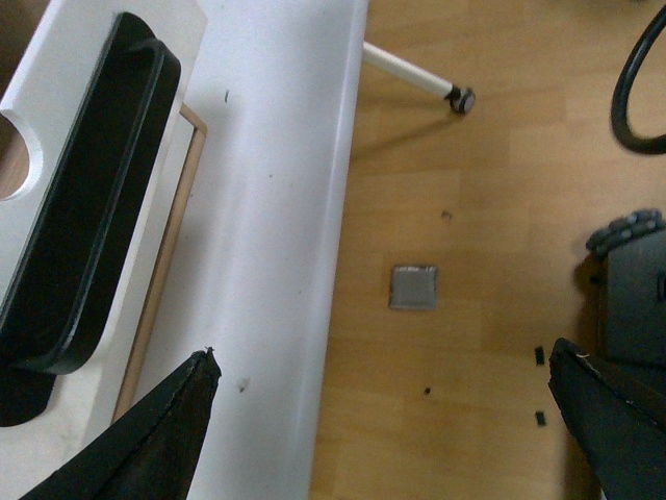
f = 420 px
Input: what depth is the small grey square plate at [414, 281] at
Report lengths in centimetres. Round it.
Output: 106
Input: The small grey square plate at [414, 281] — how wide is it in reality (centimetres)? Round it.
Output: 11
